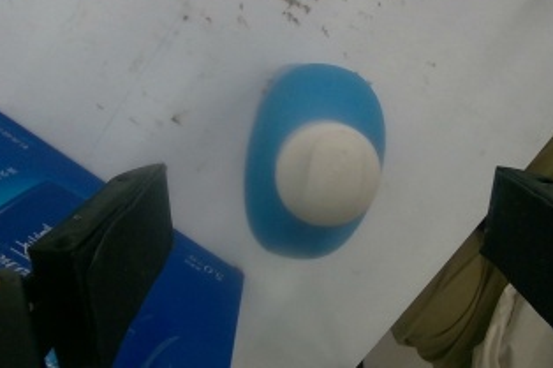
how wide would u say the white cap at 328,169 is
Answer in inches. 1.2 in
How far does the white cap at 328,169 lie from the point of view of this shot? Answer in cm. 11.0 cm
